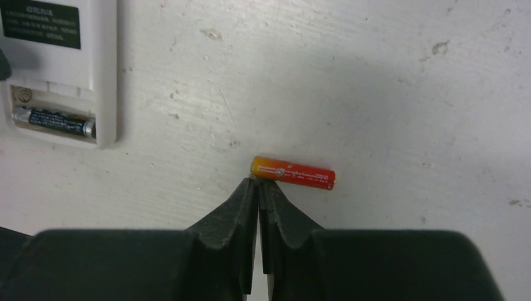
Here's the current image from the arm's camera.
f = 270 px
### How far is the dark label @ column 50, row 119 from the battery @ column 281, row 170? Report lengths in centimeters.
12.1 cm

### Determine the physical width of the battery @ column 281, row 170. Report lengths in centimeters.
1.0 cm

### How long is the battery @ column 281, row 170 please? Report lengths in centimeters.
4.3 cm

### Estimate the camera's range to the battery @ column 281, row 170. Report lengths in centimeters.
13.9 cm

